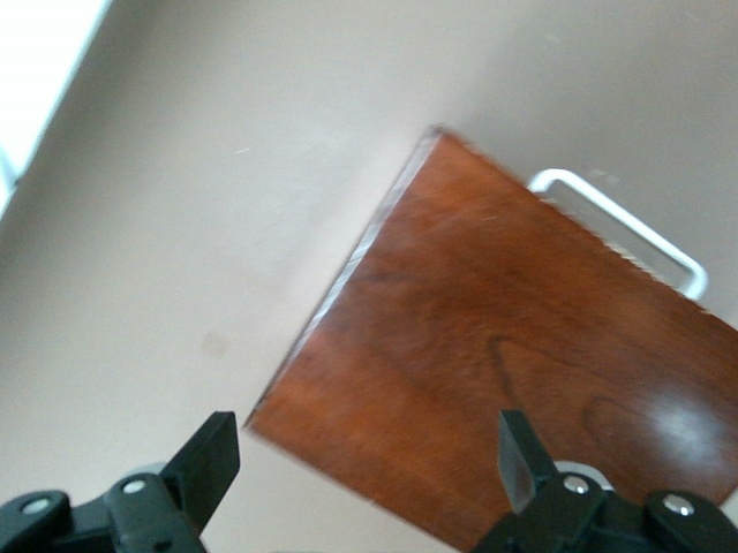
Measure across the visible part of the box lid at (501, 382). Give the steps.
Actual span ≈ 28.6 cm
Endpoints: (348, 280), (661, 488)
Span in pixels = sqrt((661 - 348)^2 + (488 - 280)^2) = 376 px
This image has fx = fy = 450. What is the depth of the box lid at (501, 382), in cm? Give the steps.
Distance = focal length * actual span / span in pixels = 450 * 28.6 / 376 = 34.2 cm
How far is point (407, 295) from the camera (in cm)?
31.1
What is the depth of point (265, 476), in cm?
57.1
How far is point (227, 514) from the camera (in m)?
0.58
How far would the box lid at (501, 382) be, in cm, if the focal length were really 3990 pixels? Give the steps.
Distance = focal length * actual span / span in pixels = 3990 * 28.6 / 376 = 303.5 cm
